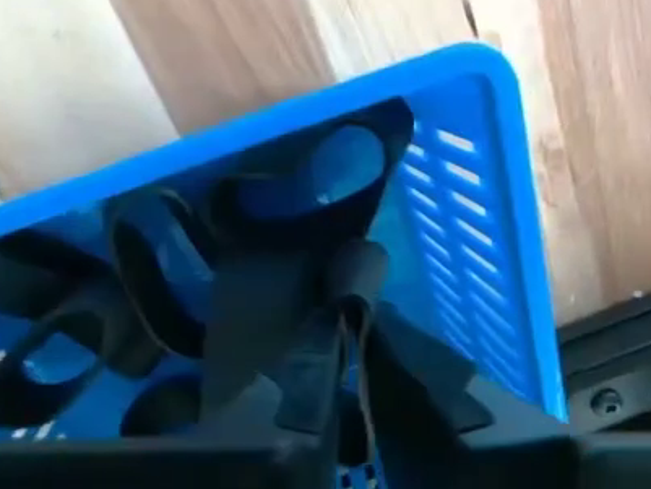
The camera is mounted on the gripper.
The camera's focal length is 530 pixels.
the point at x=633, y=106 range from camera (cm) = 14.9
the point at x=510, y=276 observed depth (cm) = 10.8
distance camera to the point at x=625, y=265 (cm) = 17.2
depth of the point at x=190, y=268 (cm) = 15.5
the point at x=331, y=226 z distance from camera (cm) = 14.3
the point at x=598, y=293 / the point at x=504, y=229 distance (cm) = 9.3
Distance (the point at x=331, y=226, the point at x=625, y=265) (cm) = 10.0
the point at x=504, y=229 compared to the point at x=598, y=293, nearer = point at x=504, y=229
